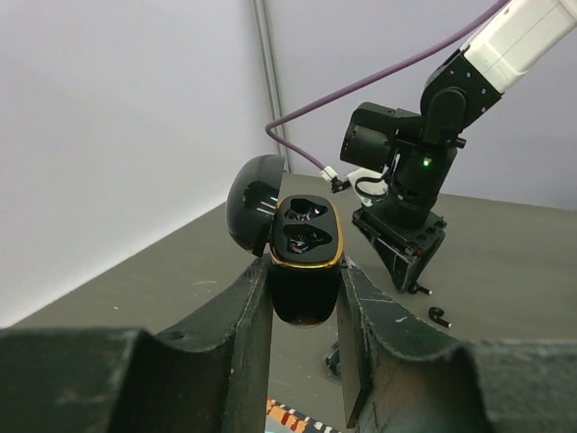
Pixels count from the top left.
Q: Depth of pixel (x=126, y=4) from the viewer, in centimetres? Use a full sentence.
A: From the viewpoint of this photo, pixel (x=126, y=4) is 67.9 centimetres away.
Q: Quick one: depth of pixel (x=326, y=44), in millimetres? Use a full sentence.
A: The range from the camera to pixel (x=326, y=44) is 852 millimetres.
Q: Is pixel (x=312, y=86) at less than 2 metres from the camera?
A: Yes
